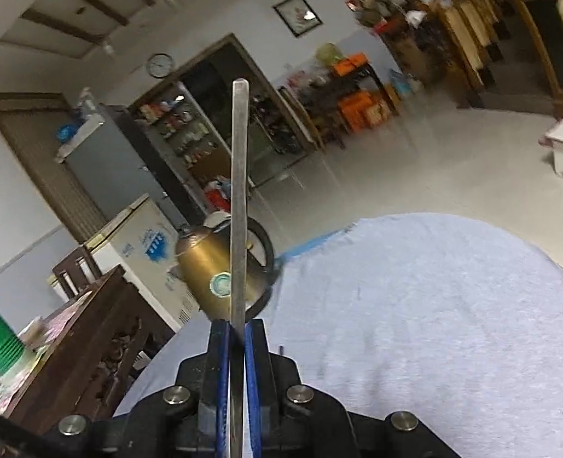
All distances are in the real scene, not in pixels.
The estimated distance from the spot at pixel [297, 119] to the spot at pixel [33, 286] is 3.79m.
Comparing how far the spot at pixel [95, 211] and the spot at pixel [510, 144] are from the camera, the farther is the spot at pixel [95, 211].
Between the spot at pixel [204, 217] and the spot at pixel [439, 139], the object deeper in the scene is the spot at pixel [204, 217].
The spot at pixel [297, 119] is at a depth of 4.44m.
